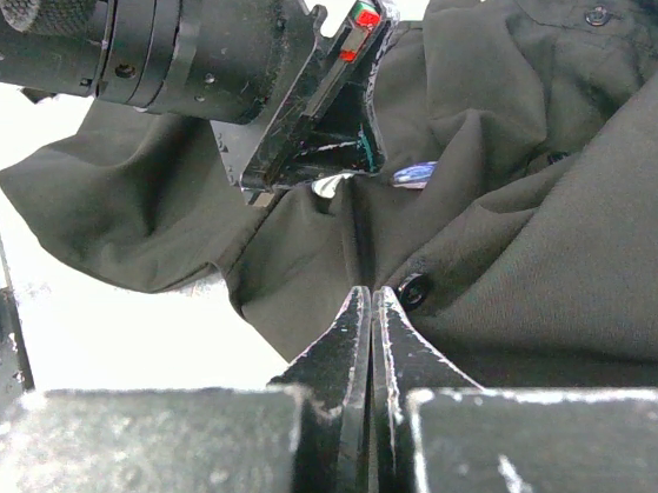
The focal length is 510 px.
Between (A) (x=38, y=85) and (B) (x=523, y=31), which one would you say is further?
(B) (x=523, y=31)

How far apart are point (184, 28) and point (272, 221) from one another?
0.17 m

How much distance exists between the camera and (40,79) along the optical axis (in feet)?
0.54

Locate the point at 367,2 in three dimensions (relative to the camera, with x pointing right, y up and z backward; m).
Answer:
(0.014, 0.084, -0.173)

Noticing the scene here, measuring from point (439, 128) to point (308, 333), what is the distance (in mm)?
144

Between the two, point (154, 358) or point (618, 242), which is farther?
point (154, 358)

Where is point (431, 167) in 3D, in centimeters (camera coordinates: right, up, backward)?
(6.0, 4.6, -29.2)

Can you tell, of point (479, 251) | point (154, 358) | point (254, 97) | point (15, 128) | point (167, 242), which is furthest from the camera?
point (15, 128)

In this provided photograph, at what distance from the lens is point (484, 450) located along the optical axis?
0.03 metres

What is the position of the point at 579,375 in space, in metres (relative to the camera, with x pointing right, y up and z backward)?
(0.108, -0.056, -0.211)

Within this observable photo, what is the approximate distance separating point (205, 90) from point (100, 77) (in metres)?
0.03

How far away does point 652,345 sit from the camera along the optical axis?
18.7 centimetres

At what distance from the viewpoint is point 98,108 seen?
0.46m

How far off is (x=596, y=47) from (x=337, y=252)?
0.607 feet

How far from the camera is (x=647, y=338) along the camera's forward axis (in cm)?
18.5

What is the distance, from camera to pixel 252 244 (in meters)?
0.32

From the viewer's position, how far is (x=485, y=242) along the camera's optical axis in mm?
220

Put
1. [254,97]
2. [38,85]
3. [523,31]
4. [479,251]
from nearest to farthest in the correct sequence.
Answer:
[38,85] → [254,97] → [479,251] → [523,31]

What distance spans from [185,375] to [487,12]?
280mm

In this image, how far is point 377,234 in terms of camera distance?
28.9 cm

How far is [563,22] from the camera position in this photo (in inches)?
11.12

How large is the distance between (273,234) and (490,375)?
160 mm

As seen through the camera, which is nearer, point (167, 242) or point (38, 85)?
point (38, 85)
